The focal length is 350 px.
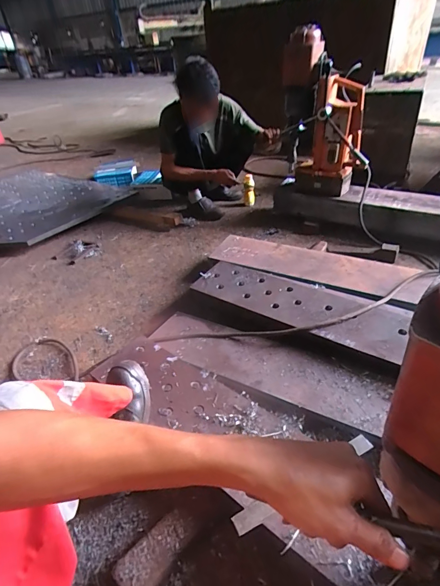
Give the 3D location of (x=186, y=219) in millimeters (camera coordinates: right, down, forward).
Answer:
(-180, -398, 1894)

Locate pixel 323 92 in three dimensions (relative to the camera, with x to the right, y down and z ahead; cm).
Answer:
(40.8, -79.3, 138.2)

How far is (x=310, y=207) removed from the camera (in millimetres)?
1691

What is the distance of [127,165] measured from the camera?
2.49 m

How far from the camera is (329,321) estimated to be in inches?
40.12

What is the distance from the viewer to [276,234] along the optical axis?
1716mm

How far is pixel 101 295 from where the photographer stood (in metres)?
1.42

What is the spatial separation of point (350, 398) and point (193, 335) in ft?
1.64

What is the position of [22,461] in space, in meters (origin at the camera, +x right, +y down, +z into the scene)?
(-0.146, 0.125, 0.258)

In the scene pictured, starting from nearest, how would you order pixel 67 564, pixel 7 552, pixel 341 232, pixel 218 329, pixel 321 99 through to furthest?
pixel 7 552 → pixel 67 564 → pixel 218 329 → pixel 321 99 → pixel 341 232

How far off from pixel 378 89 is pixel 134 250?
1.44 m

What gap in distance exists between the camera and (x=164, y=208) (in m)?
2.15

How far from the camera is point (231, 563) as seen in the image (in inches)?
27.20

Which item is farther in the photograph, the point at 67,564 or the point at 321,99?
the point at 321,99

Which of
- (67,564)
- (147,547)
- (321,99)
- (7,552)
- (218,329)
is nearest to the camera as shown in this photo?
(7,552)

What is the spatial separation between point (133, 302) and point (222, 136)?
986 millimetres

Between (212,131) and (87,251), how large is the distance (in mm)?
843

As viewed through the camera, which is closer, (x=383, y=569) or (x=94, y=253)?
(x=383, y=569)

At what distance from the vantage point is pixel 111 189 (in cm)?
221.0

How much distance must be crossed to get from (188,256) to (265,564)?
121.6cm

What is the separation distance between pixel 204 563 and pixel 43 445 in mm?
610

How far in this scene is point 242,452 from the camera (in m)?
0.27

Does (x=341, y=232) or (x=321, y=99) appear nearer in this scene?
(x=321, y=99)
